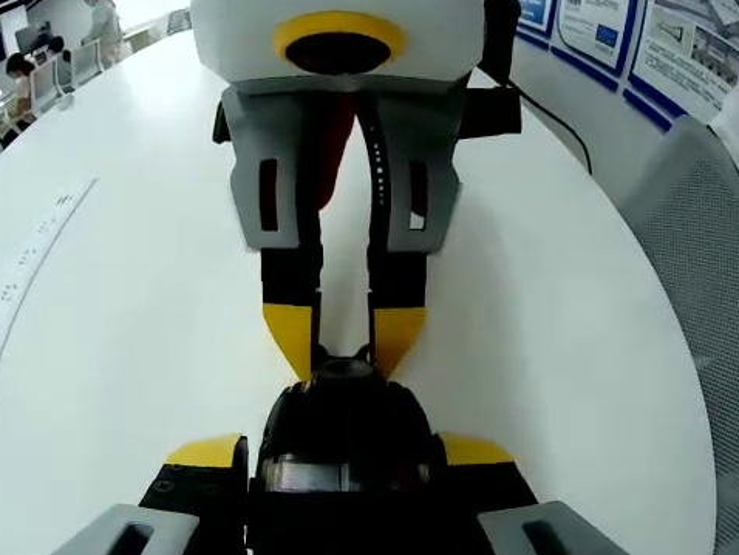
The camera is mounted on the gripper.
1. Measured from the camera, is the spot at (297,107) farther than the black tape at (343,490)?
Yes
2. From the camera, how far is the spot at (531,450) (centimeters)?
13.7 centimeters
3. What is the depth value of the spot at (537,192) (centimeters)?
28.1 centimeters
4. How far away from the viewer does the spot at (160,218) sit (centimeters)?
22.3 centimeters
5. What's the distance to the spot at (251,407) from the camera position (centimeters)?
14.4 centimeters
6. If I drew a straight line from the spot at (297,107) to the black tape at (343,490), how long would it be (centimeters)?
11.8 centimeters
